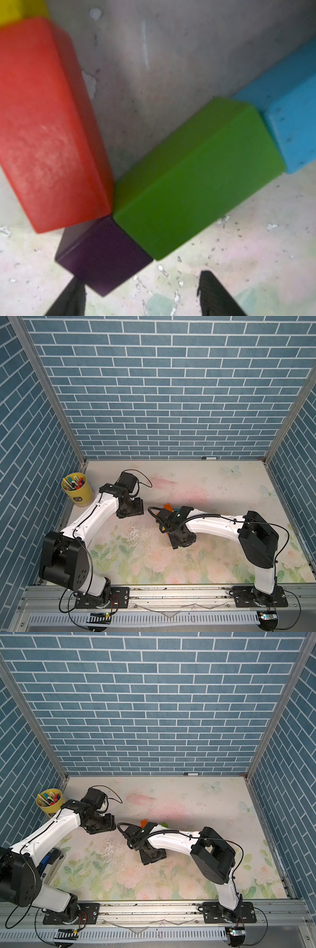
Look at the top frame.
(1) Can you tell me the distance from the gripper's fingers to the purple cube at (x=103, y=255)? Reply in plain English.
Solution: My estimate: 0.023 m.
